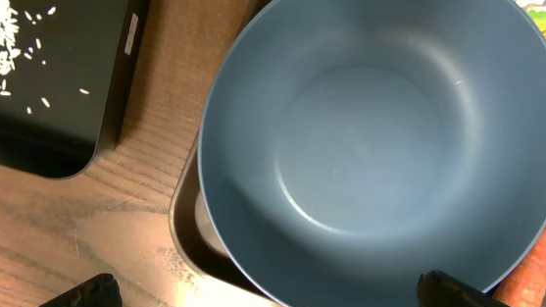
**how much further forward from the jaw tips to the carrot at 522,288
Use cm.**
9.0 cm

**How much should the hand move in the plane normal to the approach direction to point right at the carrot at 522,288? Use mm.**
right 176 mm; down 91 mm

